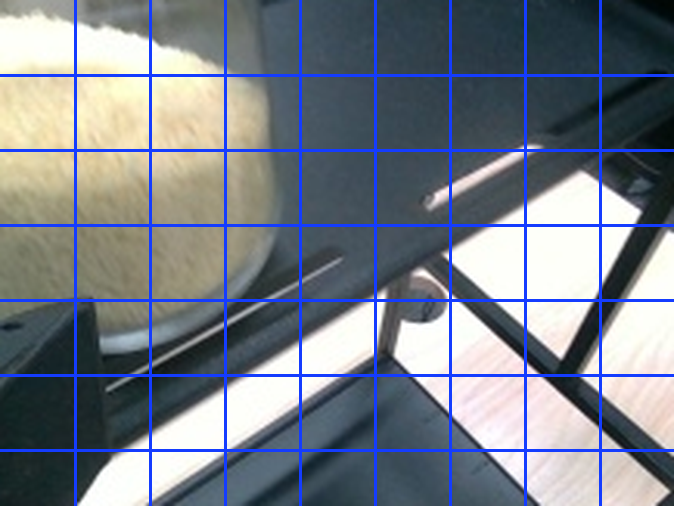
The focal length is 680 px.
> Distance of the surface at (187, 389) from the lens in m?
0.134 m
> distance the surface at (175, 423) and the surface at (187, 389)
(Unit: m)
0.335 m
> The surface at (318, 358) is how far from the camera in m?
0.491 m
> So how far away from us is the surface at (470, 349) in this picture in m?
0.503 m
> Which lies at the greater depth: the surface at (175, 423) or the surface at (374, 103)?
the surface at (175, 423)
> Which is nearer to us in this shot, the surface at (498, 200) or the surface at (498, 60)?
the surface at (498, 200)
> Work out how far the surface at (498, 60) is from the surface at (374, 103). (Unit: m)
0.050 m
